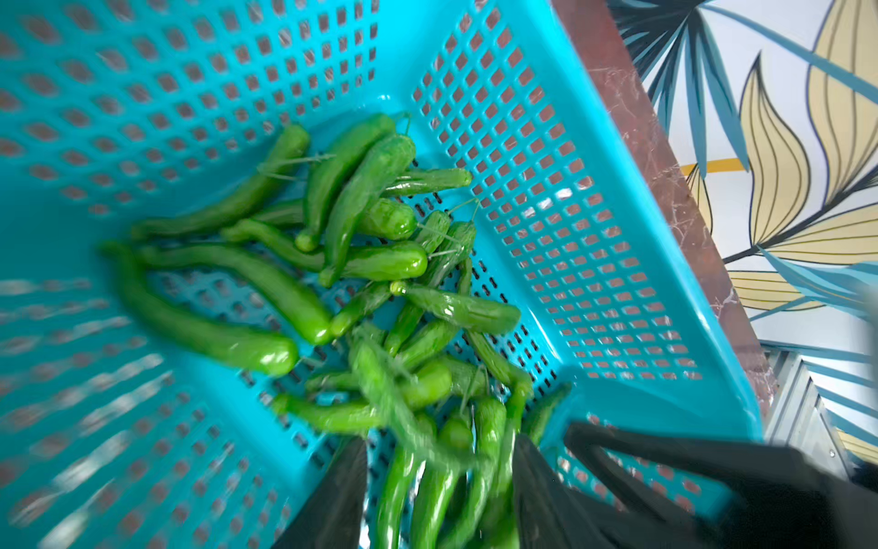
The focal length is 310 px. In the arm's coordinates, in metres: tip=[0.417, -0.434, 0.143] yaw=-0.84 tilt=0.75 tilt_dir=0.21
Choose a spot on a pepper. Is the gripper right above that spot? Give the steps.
Pepper: at (245, 347)
Going straight down, the gripper lands at: (382, 401)
Offset right in the picture ≈ -0.064 m
Offset up in the picture ≈ 0.026 m
Picture right, in the arm's axes = (cos(yaw), sin(yaw)) = (cos(-0.84), sin(-0.84)) = (0.667, -0.745)
Picture up, in the arm's axes = (-sin(yaw), cos(yaw)) = (0.745, 0.667)
Move = offset right × picture right + offset up × picture up = -0.064 × (0.667, -0.745) + 0.026 × (0.745, 0.667) = (-0.023, 0.065) m
New position = tip + move = (0.417, -0.434) + (-0.023, 0.065) = (0.394, -0.369) m
Length of the move = √((-0.023)² + 0.065²) = 0.069 m
Lined up (within 0.02 m)? 0.069 ≥ 0.02, so no
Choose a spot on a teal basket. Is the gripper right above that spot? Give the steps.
Teal basket: at (151, 94)
Going straight down, the gripper lands at: (382, 401)
Offset right in the picture ≈ -0.099 m
Offset up in the picture ≈ 0.121 m
Picture right, in the arm's axes = (cos(yaw), sin(yaw)) = (cos(-0.84), sin(-0.84)) = (0.667, -0.745)
Picture up, in the arm's axes = (-sin(yaw), cos(yaw)) = (0.745, 0.667)
Move = offset right × picture right + offset up × picture up = -0.099 × (0.667, -0.745) + 0.121 × (0.745, 0.667) = (0.024, 0.154) m
New position = tip + move = (0.417, -0.434) + (0.024, 0.154) = (0.441, -0.280) m
Length of the move = √(0.024² + 0.154²) = 0.156 m
Lined up (within 0.02 m)? 0.156 ≥ 0.02, so no
